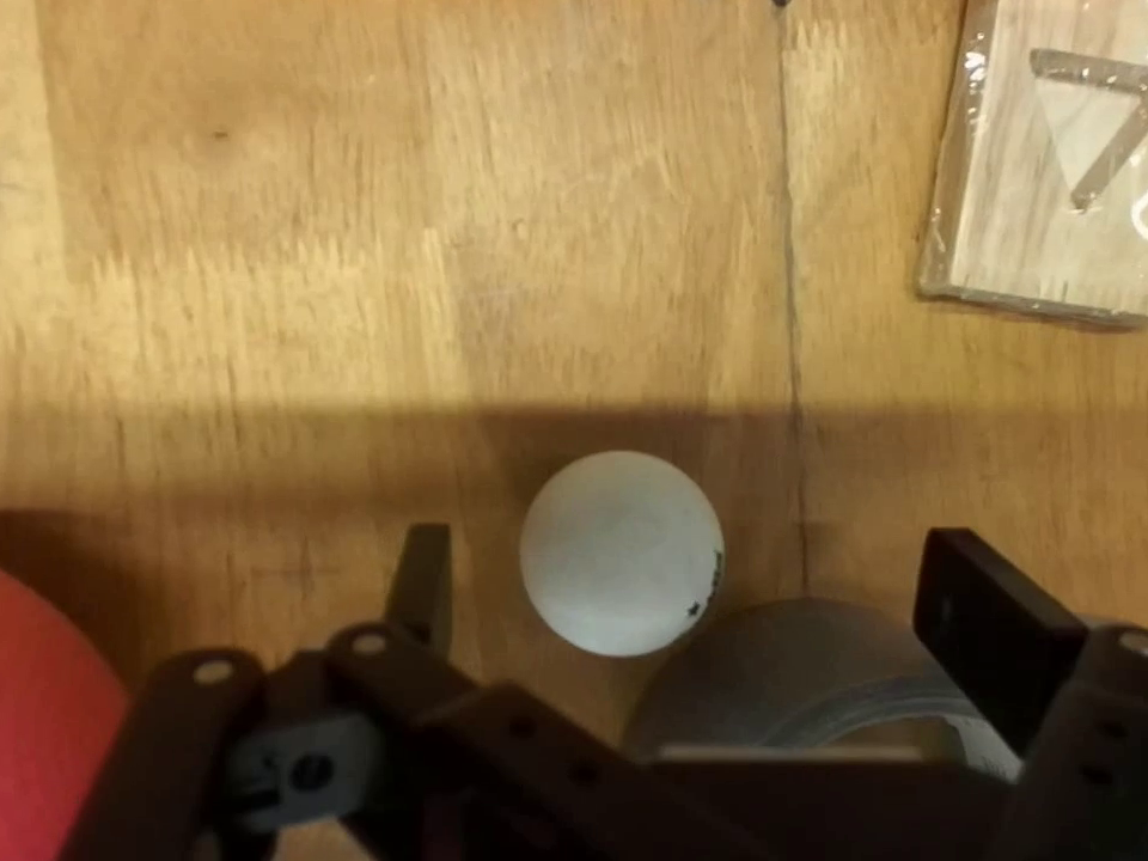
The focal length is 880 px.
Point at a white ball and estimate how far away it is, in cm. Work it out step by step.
Pixel: (622, 548)
Edges: (549, 481), (693, 625)
Size in pixels = √((693 - 549)² + (625 - 481)²) = 204 px
True size ≈ 3.7 cm
Distance from the camera = focal length × true size / size in pixels = 880 × 3.7 / 204 = 16.0 cm
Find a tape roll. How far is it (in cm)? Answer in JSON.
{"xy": [808, 667], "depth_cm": 16.7}
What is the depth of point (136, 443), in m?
0.181
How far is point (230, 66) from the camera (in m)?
0.178
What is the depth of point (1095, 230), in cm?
18.6
